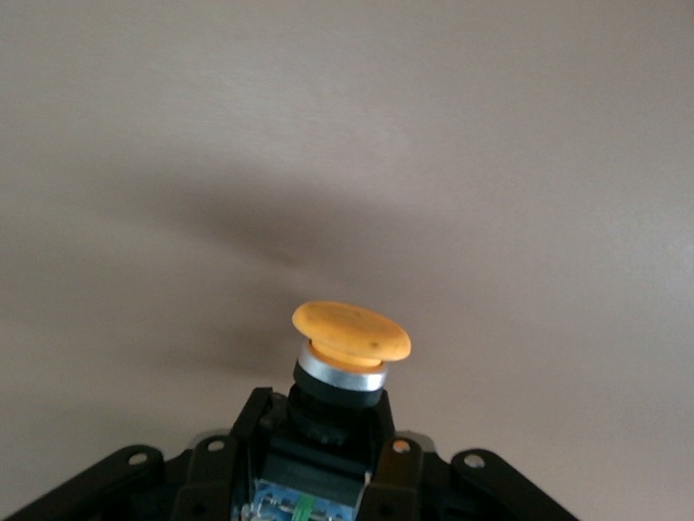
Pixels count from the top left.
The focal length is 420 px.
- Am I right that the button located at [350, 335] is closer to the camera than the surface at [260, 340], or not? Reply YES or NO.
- YES
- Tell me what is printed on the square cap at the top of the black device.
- The cap is rounded rather than square, and no printing is visible on it.
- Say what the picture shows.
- A black gripper-like device with an orange mushroom-shaped button and a silver ring is seen against a plain greyish-beige surface with a soft shadow.
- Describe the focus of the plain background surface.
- Soft and slightly blurry.
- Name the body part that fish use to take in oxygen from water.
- Most fish use their gills to take in oxygen from water.
